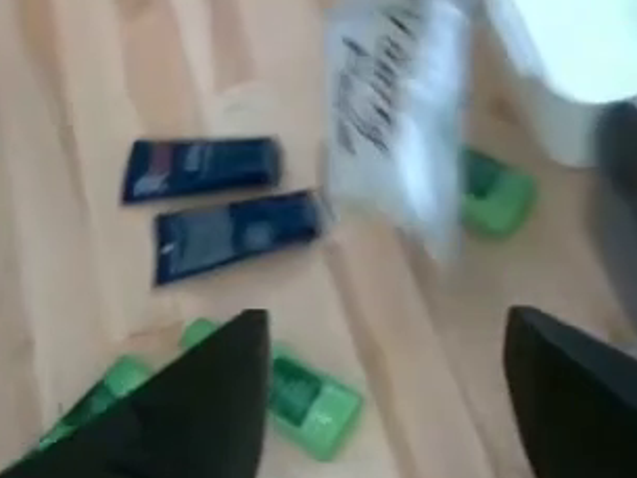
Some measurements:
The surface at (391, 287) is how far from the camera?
Approximately 37.4 cm.
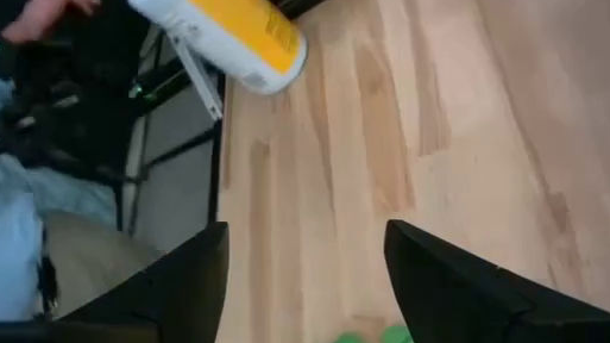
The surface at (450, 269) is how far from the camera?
Approximately 7.6 cm.
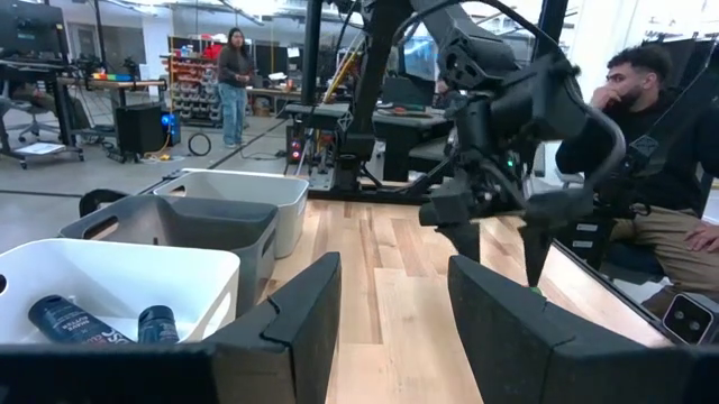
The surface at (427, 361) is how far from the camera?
Approximately 34.9 cm.
